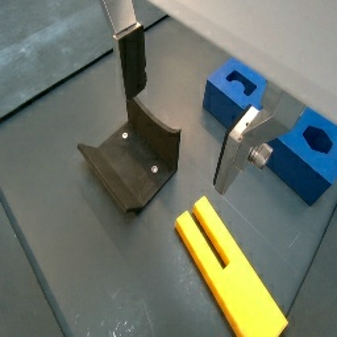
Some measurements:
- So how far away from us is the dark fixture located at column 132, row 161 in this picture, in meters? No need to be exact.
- 0.34 m.
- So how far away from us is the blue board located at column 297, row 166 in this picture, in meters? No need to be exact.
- 0.31 m.
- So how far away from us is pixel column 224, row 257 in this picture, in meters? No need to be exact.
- 0.27 m.
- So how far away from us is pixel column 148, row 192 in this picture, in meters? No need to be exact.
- 0.32 m.
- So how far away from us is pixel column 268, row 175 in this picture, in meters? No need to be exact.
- 0.34 m.
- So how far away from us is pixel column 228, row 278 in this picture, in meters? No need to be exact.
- 0.25 m.
